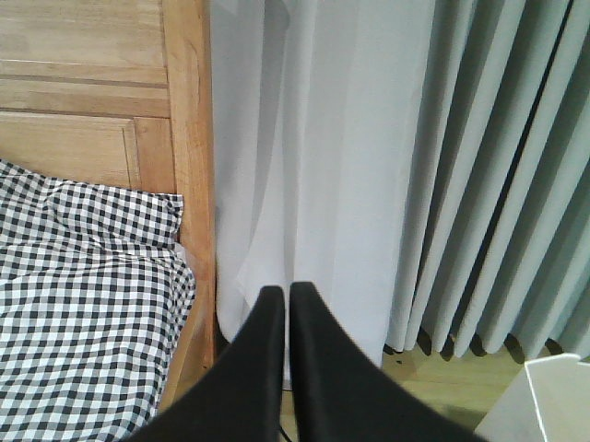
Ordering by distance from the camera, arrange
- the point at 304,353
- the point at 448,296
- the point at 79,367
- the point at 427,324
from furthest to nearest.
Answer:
1. the point at 427,324
2. the point at 448,296
3. the point at 79,367
4. the point at 304,353

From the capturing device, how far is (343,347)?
8.7 centimetres

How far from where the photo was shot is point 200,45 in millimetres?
737

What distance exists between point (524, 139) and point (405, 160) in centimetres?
29.7

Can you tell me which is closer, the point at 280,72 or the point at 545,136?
the point at 280,72

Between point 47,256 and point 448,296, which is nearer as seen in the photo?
point 47,256

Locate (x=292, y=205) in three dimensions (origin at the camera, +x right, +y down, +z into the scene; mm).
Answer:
(16, 7, 925)

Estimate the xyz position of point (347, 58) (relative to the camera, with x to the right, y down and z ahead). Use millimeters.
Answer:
(114, -266, 844)

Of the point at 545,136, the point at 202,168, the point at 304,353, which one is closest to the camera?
the point at 304,353

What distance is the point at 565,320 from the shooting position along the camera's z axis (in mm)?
1308

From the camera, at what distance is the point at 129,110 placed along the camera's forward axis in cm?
79.4

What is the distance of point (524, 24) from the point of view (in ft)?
2.981

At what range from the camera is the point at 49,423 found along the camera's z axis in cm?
55.9

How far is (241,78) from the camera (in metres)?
0.895

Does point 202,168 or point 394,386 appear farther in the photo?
point 202,168

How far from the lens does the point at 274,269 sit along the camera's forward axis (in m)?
1.005

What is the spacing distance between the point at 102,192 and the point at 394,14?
1.999 ft

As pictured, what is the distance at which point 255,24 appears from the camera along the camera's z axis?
856mm

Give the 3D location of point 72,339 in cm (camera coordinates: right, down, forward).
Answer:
(-29.6, 19.1, 64.3)

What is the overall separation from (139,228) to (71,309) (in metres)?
0.193

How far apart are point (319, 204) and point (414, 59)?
33.0 cm

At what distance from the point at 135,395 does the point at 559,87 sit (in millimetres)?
949

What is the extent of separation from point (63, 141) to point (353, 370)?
858 mm
